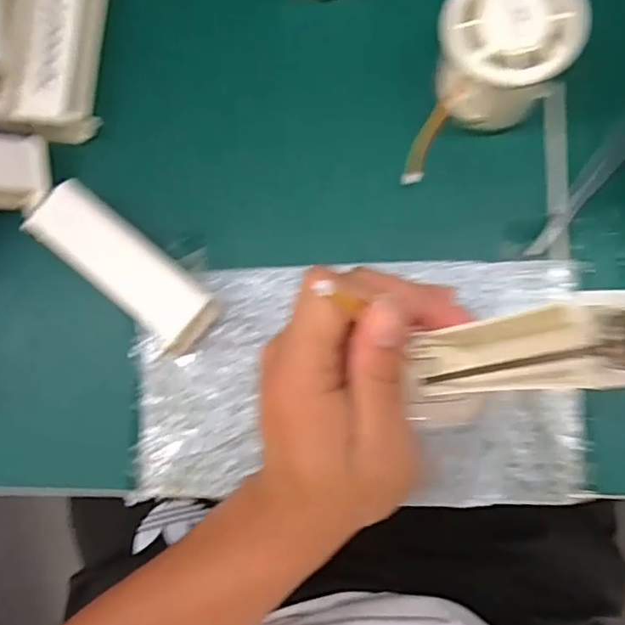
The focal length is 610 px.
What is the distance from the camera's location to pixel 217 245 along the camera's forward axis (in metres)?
0.34

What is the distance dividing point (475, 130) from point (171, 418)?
0.22m

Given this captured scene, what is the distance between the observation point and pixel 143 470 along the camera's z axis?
12.64 inches

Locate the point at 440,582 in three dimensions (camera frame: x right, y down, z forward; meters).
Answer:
(0.131, 0.278, 0.619)

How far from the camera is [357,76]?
0.35 m

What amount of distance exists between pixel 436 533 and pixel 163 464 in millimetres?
400

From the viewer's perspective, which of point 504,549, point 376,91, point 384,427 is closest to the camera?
point 384,427

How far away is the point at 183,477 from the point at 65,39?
0.781ft

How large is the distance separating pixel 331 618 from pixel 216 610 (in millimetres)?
113

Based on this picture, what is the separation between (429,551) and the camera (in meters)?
0.63

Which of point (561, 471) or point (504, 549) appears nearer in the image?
point (561, 471)

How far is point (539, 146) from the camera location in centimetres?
32.9

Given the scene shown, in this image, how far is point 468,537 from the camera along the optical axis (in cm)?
62.3

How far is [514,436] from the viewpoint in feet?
1.01

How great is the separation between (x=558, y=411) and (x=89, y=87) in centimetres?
30.3

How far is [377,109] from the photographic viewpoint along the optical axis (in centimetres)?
34.6

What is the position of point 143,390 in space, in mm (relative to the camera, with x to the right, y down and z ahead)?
(-90, 42, 326)

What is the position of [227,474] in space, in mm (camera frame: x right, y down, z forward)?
(-45, 85, 318)

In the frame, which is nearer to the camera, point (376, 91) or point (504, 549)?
point (376, 91)

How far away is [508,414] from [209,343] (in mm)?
159

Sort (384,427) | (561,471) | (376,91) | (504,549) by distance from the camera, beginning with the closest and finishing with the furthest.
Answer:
1. (384,427)
2. (561,471)
3. (376,91)
4. (504,549)

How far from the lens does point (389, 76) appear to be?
34.6cm
